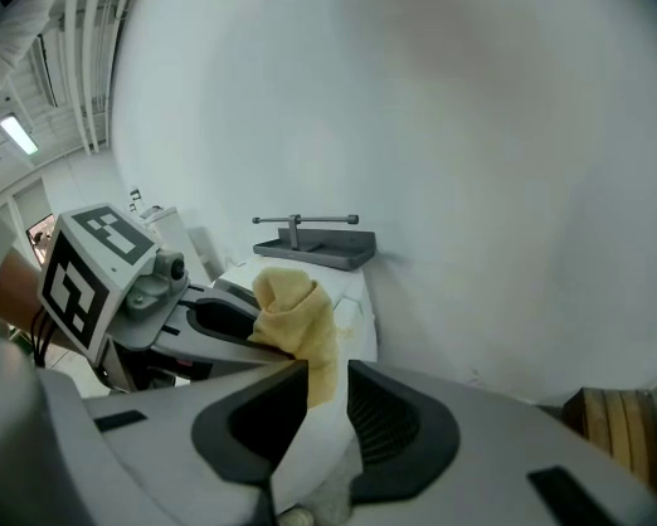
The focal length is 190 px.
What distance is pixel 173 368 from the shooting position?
0.335 ft

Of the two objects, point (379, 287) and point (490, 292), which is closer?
point (490, 292)

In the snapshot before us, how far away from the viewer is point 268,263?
0.417 metres

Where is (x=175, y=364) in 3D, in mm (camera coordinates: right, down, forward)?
(-107, 71, 101)

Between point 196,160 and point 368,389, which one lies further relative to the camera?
point 196,160

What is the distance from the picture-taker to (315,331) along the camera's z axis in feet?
0.447

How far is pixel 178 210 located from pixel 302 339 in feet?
3.987

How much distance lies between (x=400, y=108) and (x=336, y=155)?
14.7 centimetres

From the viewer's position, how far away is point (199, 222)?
0.807 m

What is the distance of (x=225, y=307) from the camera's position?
0.543ft

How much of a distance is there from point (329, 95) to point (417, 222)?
0.293m

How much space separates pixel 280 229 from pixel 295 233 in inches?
6.44

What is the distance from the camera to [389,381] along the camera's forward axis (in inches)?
3.00

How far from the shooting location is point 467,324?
0.359 metres

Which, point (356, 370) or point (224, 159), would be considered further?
point (224, 159)

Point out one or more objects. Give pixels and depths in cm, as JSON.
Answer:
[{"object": "cloth", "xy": [292, 311], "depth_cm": 12.9}]

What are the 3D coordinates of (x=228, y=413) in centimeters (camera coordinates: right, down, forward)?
(-3.3, 5.0, 4.8)

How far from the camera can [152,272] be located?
4.65 inches
